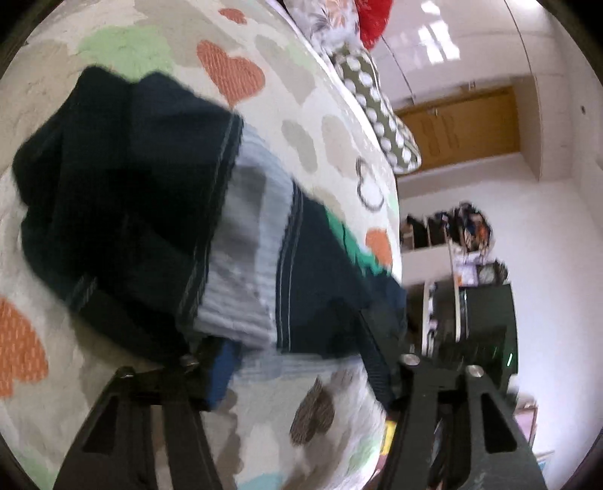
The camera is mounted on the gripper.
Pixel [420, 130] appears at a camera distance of 217.1 cm.
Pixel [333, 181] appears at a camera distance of 29.8 cm.
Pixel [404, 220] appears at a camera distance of 217.3 cm.
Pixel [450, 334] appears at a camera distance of 140.5 cm.
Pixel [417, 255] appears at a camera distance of 161.5 cm.
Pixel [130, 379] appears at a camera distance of 6.0 cm.
